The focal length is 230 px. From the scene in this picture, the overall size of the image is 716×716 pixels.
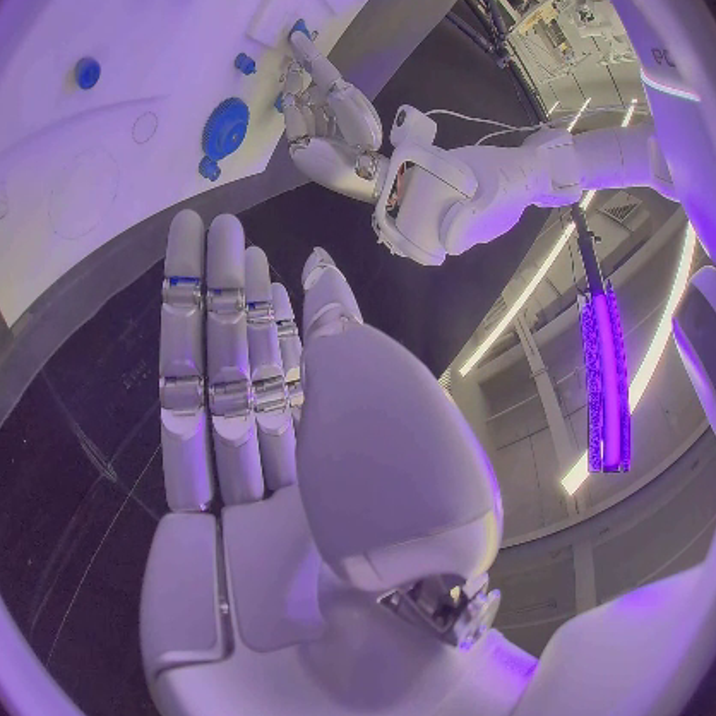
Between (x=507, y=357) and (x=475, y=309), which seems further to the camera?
(x=507, y=357)

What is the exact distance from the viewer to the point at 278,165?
0.379 metres

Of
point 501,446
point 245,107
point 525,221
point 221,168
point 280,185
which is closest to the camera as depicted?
point 245,107

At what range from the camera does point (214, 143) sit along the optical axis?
6.62 inches

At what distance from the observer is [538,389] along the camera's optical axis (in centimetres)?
209.1

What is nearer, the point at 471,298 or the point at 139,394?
the point at 139,394

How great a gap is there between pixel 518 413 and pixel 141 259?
343.0 cm

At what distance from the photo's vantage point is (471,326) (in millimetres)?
1359

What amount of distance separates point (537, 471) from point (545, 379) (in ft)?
3.150

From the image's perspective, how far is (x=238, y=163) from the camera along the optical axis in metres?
0.258

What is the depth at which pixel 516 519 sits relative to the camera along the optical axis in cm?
224.1

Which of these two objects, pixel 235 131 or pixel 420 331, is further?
pixel 420 331

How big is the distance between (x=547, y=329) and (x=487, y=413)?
1224mm

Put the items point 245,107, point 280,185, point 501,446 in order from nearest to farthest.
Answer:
point 245,107, point 280,185, point 501,446

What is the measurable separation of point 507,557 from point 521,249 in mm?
1692

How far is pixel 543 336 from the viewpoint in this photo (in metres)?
2.527

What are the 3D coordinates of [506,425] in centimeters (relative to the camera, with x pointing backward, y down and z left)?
(-267.9, 73.0, -195.3)

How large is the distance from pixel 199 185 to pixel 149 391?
60.2 centimetres

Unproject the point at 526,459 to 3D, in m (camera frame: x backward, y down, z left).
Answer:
(-2.400, 1.045, -2.126)

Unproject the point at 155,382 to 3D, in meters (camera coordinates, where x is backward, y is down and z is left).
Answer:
(-0.547, 0.073, 0.627)

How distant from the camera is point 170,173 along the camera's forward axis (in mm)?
154

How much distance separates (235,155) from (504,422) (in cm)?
336.8

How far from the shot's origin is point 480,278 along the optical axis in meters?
1.242
